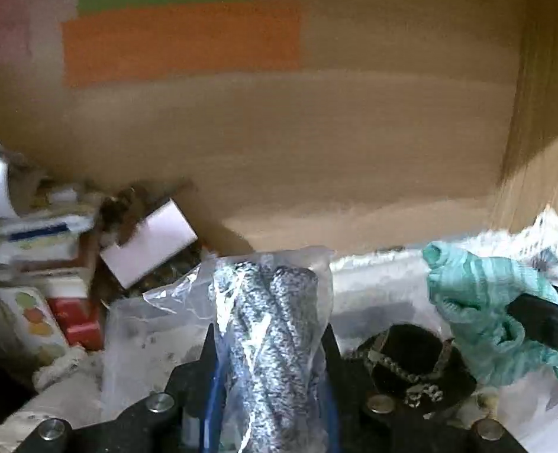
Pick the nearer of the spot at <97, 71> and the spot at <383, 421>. Pretty sure it's the spot at <383, 421>.
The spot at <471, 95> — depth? About 380 mm.
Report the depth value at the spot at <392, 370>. 205 mm or so.
